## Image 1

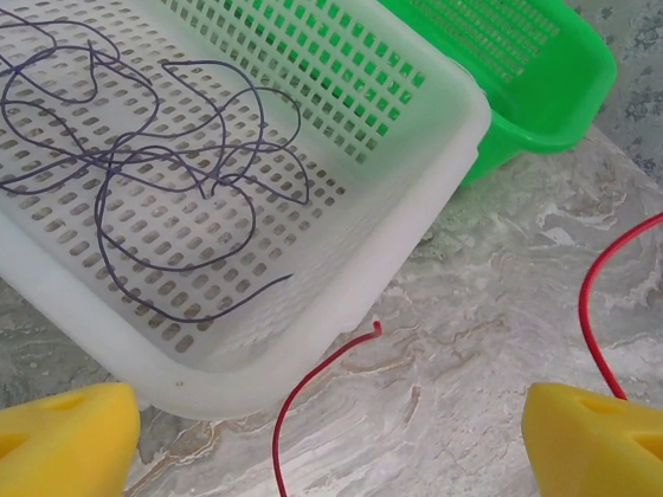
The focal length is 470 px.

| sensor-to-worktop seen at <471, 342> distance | 13 inches |
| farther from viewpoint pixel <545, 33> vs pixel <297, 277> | Pixel <545, 33> |
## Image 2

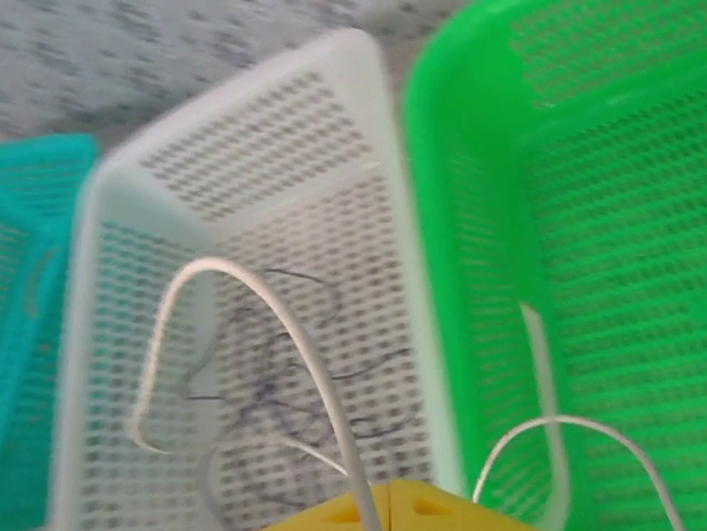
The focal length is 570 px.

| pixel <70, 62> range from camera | 23 inches |
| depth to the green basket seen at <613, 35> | 13 inches |
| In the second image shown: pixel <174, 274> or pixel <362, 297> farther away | Pixel <174, 274> |
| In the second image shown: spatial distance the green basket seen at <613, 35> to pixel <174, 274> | 14 inches |
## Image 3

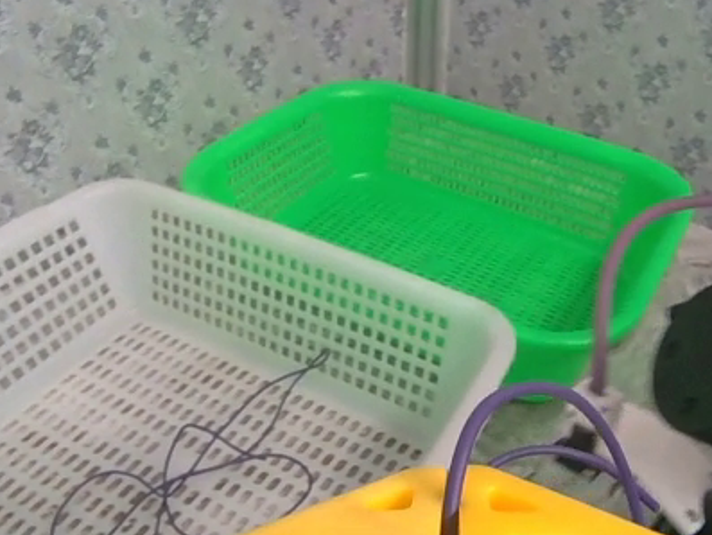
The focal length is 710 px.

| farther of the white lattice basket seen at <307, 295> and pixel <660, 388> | The white lattice basket seen at <307, 295> |
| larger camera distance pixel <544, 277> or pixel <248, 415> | Pixel <544, 277> |
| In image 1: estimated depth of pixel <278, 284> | 11 inches |
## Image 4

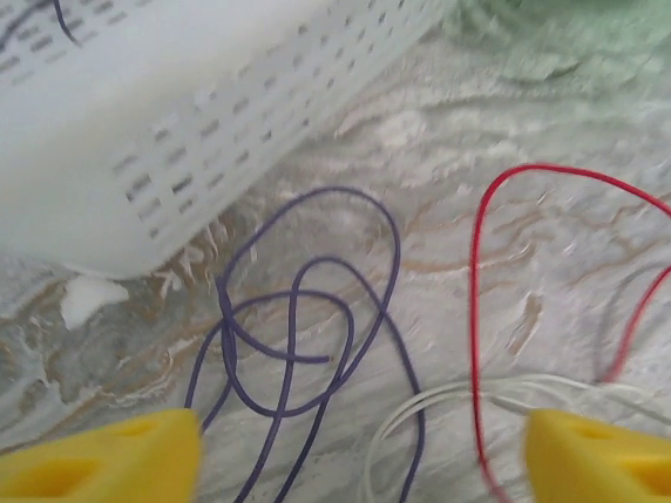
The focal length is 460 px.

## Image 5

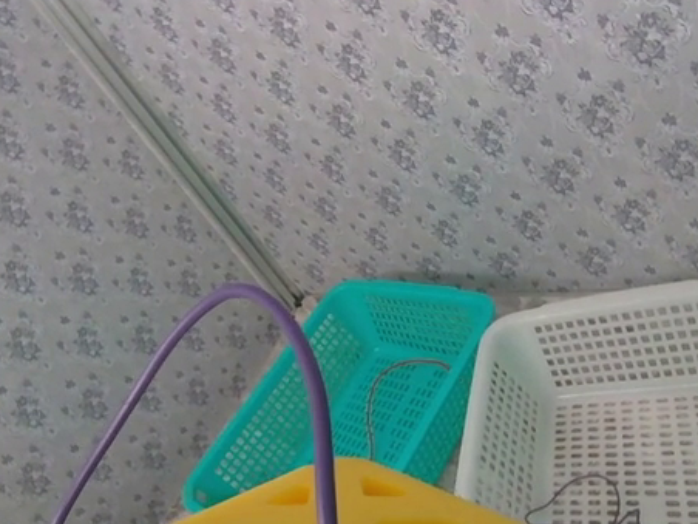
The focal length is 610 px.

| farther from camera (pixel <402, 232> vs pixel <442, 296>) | Pixel <402, 232> |
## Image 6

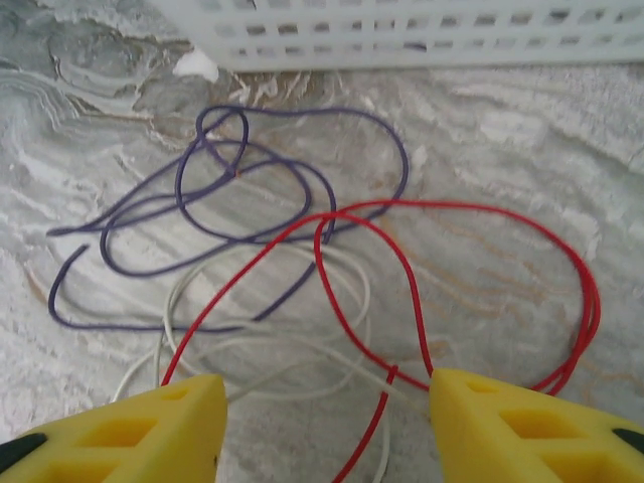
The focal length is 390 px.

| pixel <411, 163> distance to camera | 6 inches |
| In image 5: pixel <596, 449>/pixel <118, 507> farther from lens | Pixel <118, 507> |
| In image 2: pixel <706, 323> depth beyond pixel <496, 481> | 2 inches |
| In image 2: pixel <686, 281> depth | 12 inches |
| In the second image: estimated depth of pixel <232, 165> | 18 inches |
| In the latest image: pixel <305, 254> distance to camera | 5 inches |
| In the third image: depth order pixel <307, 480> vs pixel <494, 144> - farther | Pixel <494, 144> |
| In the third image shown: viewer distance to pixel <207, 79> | 28 inches |
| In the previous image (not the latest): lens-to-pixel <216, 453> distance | 28 inches |
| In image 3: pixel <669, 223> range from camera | 20 inches |
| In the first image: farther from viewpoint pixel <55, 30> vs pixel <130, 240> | Pixel <55, 30> |
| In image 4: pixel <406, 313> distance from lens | 6 inches |
